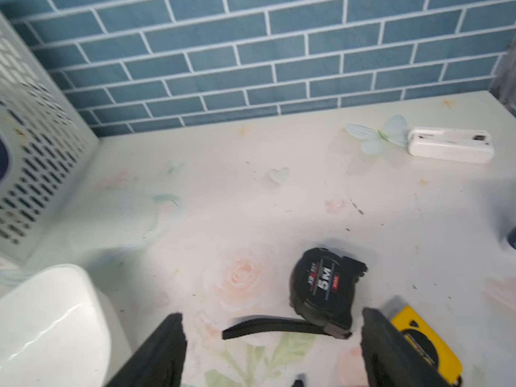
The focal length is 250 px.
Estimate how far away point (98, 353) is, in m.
0.281
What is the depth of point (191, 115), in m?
0.553
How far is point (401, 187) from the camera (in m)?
0.364
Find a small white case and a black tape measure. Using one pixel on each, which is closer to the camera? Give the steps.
Small white case: at (457, 145), depth ≈ 36.3 cm
Black tape measure: at (324, 278), depth ≈ 25.9 cm
Comparison: 25.9 < 36.3
Closer to the camera: black tape measure
